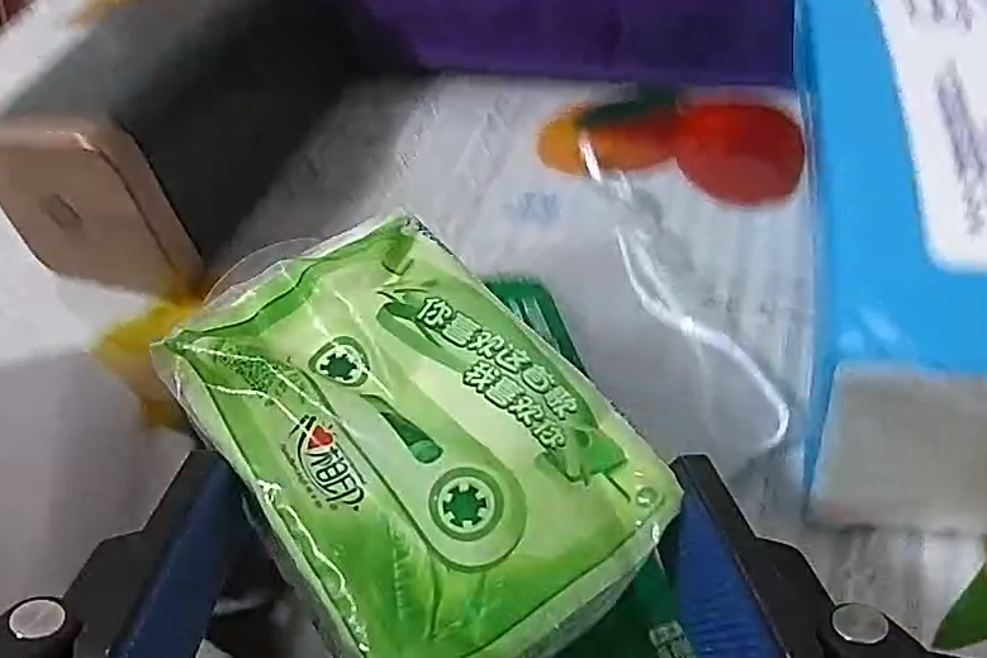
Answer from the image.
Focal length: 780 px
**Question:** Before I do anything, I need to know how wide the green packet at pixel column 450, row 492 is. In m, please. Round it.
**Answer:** 0.05 metres

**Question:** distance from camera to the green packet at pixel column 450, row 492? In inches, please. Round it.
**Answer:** 4 inches

